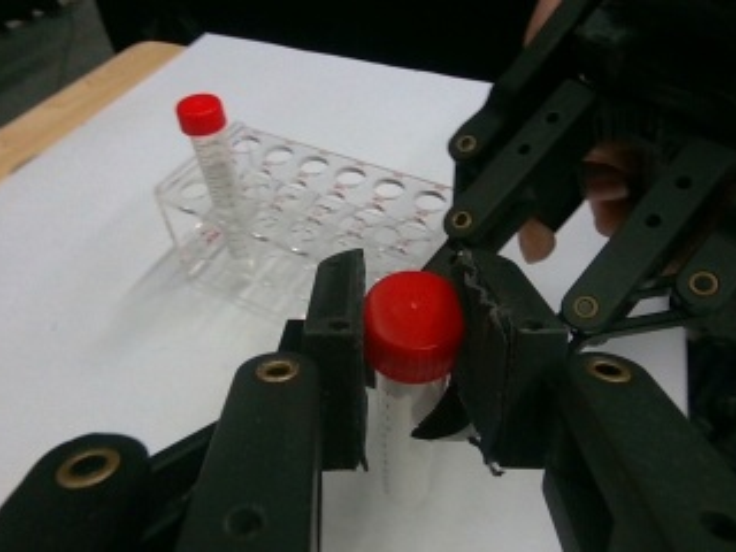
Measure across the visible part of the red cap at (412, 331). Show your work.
Real size: about 2.0 cm
Edges: (412, 272), (412, 382)
Apparent size = 382 - 272 = 110 px
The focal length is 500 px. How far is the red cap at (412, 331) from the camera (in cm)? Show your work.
Distance from the camera = focal length * real size / apparent size = 500 * 2.0 / 110 = 9.1 cm
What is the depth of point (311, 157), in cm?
29.7
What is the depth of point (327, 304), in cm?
8.4
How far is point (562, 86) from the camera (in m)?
0.13
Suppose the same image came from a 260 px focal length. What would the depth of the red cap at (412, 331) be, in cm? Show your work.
Distance from the camera = focal length * real size / apparent size = 260 * 2.0 / 110 = 4.7 cm
